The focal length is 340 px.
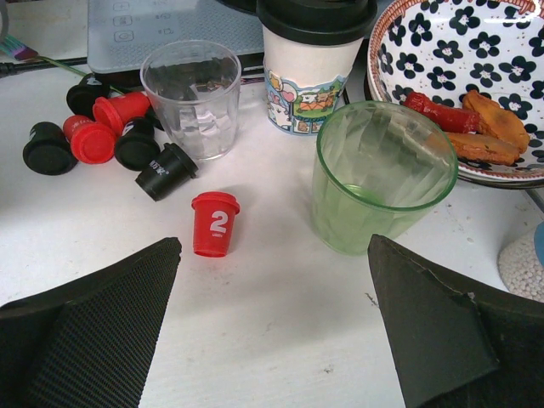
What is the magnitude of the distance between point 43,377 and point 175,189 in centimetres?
22.5

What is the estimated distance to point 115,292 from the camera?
94mm

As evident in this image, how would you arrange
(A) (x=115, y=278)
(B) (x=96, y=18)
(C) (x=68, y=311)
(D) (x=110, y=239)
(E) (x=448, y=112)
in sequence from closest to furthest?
(C) (x=68, y=311), (A) (x=115, y=278), (D) (x=110, y=239), (E) (x=448, y=112), (B) (x=96, y=18)

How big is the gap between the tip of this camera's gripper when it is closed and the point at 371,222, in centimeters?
7.7

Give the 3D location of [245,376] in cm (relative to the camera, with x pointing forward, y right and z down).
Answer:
(21.3, -1.9, 10.9)

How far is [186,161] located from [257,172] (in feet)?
0.207

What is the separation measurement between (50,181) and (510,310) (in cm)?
32.3

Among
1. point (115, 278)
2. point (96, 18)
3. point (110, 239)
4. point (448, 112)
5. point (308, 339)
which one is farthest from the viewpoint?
point (96, 18)

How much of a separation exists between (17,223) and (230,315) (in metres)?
0.184

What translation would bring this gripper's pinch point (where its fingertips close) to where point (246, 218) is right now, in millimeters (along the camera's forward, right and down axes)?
(123, -17, -8)

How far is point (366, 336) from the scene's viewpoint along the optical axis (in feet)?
0.752

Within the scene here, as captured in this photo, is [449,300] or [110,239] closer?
[449,300]

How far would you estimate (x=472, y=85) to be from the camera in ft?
1.028

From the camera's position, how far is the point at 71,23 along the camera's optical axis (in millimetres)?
396

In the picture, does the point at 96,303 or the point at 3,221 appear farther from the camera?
the point at 3,221

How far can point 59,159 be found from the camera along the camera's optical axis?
27.1 cm

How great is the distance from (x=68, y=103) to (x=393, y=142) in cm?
28.0

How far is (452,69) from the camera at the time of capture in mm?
317

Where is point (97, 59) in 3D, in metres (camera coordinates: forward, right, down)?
(0.291, -0.156, -0.129)

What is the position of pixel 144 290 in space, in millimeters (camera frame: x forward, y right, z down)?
(113, -44, 29)

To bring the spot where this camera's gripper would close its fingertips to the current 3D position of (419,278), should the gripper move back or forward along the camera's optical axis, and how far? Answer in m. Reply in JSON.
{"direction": "back", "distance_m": 0.052}

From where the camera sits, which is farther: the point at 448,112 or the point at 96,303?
the point at 448,112

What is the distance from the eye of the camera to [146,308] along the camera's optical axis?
116mm

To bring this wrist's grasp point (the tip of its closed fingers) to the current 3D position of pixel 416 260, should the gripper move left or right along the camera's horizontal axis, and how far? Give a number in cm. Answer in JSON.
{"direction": "right", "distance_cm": 5.2}

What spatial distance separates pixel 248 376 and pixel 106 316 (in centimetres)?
15.0

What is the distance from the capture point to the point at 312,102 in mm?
282

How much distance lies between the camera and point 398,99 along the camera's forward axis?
0.297 metres
